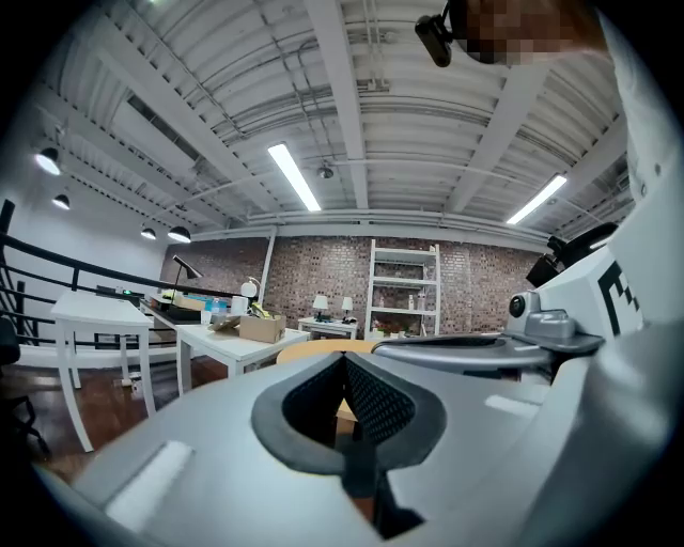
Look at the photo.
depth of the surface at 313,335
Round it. Roughly 2.7 m.
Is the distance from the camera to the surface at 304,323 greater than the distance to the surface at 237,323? yes
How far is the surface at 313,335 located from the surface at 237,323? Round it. Straight line: 2.0 m.
